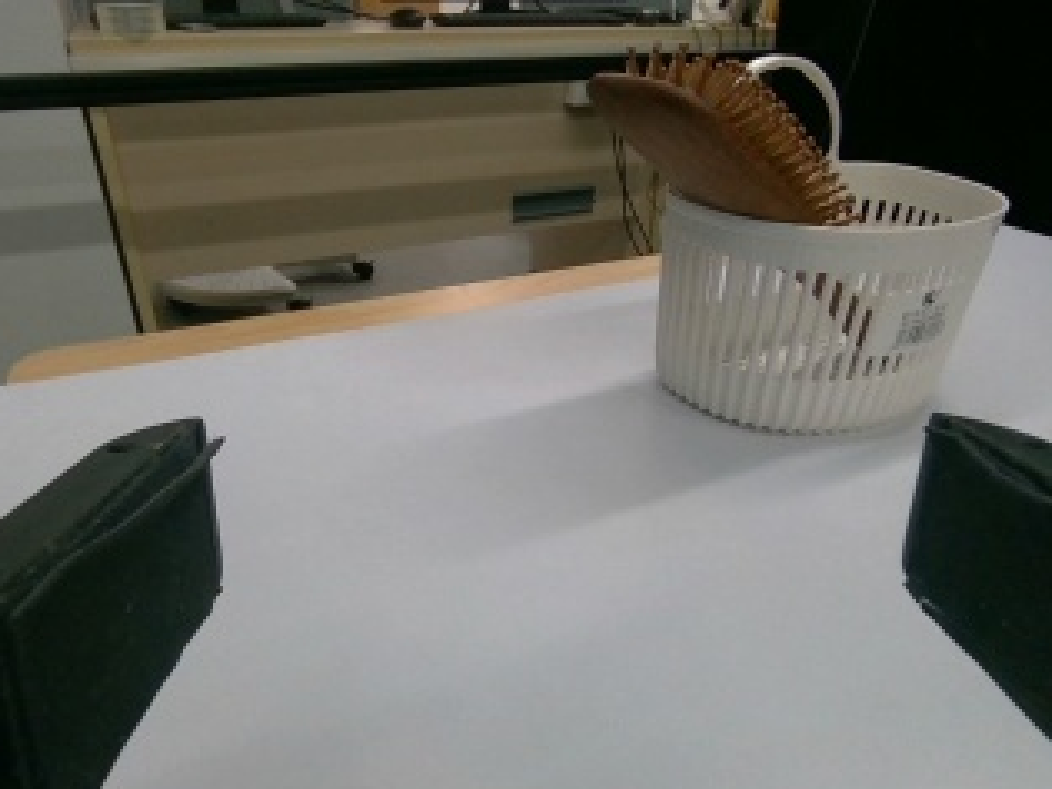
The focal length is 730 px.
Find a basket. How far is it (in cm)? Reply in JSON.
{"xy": [807, 311], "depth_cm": 30.6}
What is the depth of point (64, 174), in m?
1.210
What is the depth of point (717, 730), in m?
0.204
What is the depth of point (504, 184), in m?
1.575
